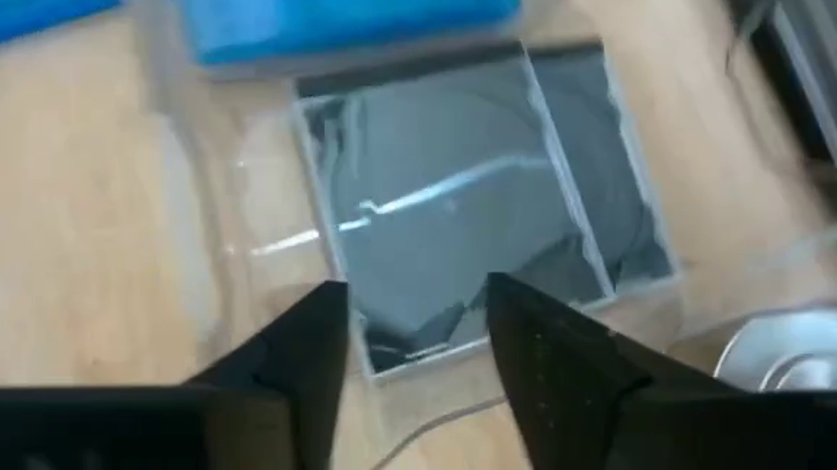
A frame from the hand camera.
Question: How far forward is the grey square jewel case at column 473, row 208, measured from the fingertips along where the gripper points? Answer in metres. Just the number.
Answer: 0.146

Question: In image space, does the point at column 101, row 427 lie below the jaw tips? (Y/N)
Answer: Y

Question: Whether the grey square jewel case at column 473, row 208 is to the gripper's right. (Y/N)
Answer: Y

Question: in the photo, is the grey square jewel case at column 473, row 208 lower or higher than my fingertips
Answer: higher

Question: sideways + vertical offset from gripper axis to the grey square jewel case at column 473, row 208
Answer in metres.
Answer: right 0.044, down 0.035

